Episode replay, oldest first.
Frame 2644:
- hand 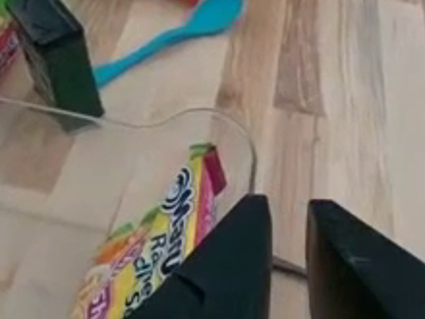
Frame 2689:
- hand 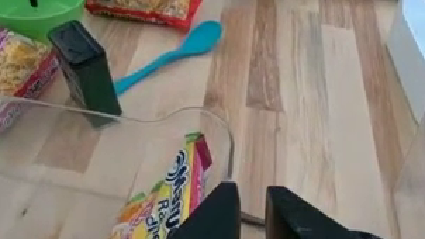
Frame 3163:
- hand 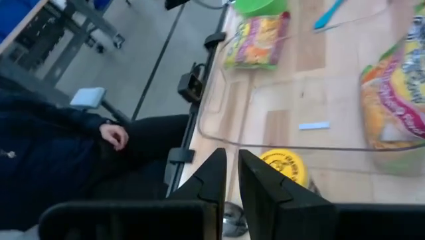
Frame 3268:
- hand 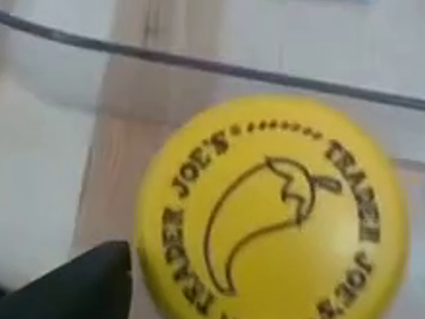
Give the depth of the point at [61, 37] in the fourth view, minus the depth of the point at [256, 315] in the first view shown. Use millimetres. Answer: 160 mm
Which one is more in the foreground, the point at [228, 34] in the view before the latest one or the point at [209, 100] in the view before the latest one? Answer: the point at [209, 100] in the view before the latest one
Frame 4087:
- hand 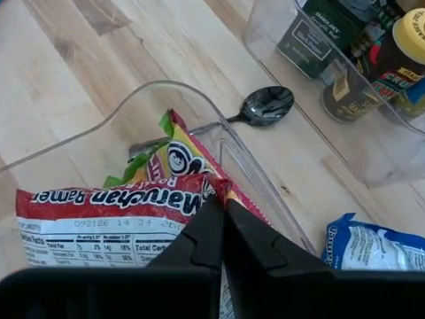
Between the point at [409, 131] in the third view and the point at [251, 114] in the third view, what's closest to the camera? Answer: the point at [409, 131] in the third view
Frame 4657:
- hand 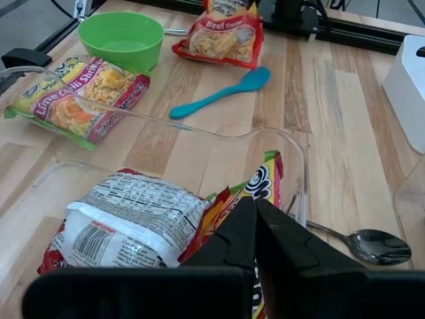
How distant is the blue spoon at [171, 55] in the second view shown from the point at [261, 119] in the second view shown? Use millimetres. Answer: 130 mm
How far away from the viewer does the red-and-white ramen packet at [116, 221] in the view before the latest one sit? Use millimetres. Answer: 124 mm
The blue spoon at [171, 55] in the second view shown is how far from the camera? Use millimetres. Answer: 515 mm
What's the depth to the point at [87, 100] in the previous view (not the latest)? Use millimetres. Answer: 259 mm
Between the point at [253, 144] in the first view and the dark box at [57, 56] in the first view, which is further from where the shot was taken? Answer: the point at [253, 144] in the first view
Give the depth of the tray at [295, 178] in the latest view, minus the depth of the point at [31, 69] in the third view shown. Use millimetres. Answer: -2540 mm
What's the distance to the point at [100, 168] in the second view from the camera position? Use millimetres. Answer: 399 mm
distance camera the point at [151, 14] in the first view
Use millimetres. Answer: 537 mm
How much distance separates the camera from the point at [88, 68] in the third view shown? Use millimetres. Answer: 3213 mm
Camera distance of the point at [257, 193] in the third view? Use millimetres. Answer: 73 mm
